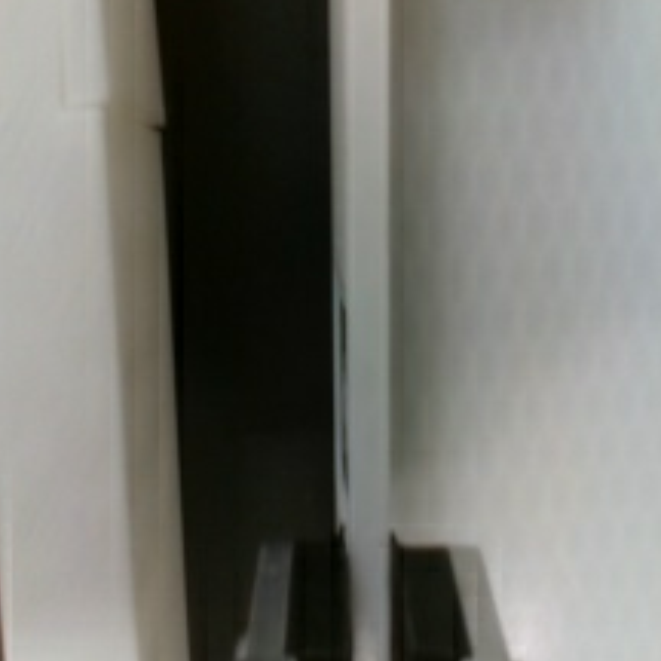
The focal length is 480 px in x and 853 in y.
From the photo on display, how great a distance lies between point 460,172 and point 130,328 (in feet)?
0.19

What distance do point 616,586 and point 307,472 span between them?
60 millimetres

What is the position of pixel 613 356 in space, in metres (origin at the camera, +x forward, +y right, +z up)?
(0.085, 0.050, -0.003)

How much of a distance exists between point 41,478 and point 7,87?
0.03 metres

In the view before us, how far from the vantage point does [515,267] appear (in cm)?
8.3

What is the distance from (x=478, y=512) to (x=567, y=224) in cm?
3.2

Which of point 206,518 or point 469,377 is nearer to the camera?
point 469,377

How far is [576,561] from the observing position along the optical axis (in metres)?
0.09

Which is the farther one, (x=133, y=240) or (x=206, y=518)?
(x=206, y=518)

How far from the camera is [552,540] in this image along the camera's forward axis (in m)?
0.09

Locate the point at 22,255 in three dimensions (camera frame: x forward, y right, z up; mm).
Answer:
(72, -45, 6)

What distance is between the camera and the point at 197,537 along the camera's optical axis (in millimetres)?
108

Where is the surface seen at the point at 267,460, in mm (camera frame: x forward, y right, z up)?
(106, -14, -16)

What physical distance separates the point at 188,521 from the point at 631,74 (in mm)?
99

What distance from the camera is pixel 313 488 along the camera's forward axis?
9.7 centimetres

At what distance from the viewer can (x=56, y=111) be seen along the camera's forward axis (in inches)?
2.77

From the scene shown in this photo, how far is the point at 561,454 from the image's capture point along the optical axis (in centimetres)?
8.7

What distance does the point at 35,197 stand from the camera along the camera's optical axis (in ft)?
0.23

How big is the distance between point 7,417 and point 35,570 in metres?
0.01

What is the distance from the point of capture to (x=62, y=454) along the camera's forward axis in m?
0.07

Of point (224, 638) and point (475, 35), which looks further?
point (224, 638)
